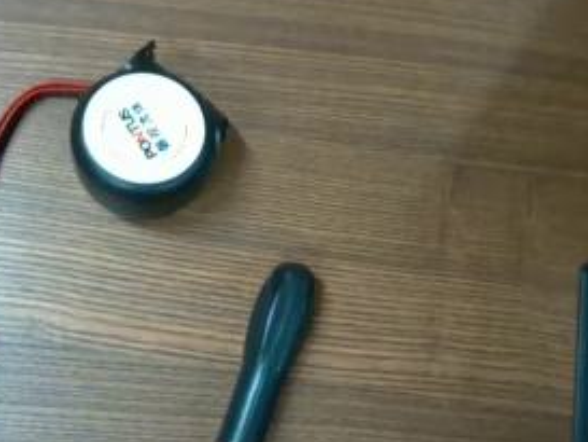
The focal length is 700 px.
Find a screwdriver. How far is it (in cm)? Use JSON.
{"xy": [283, 313], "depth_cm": 26.8}
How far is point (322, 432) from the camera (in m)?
0.280
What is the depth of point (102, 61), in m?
0.299
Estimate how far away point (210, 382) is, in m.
0.277
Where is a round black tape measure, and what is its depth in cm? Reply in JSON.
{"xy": [147, 132], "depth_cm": 25.6}
